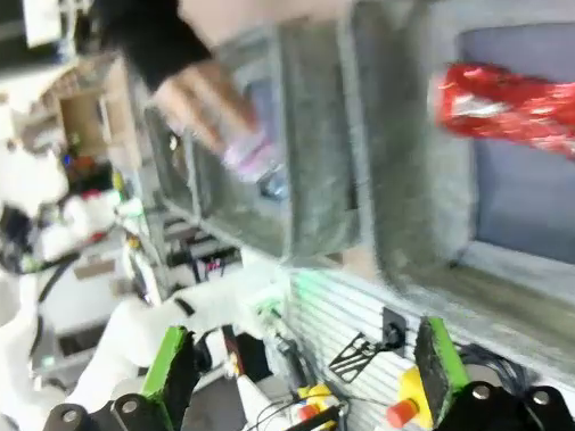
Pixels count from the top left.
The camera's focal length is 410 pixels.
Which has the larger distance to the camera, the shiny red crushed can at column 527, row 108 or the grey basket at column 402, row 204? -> the grey basket
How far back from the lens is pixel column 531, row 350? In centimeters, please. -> 20.7cm
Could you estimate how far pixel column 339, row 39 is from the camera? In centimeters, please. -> 35.3cm
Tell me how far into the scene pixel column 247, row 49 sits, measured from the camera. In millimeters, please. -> 426mm
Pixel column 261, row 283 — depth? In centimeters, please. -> 95.8cm
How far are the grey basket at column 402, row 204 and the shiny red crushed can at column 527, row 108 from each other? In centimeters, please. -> 13.0cm
